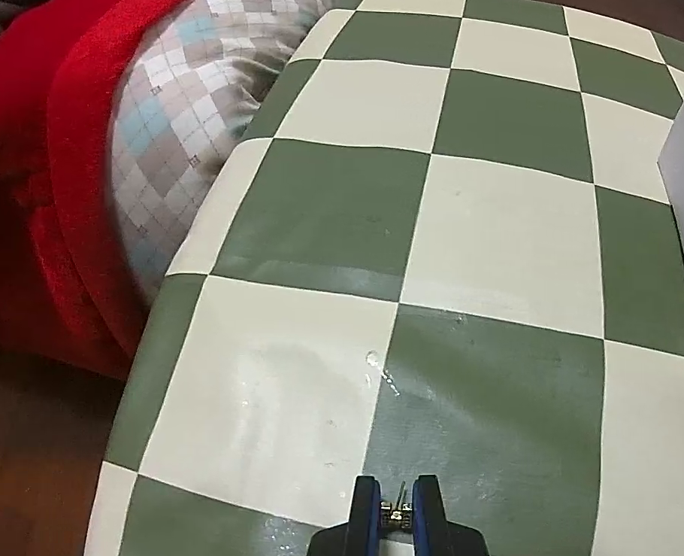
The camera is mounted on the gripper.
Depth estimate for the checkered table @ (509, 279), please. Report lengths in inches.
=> The camera is 6.3 in from the checkered table @ (509, 279).
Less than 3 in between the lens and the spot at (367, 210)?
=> no
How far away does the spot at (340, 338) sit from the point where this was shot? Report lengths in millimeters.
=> Approximately 156 mm.
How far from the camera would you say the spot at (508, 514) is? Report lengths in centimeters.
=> The camera is 11.7 cm from the spot at (508, 514).
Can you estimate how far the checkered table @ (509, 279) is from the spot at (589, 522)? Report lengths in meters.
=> Estimated: 0.090 m.
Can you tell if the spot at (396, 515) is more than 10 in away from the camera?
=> no
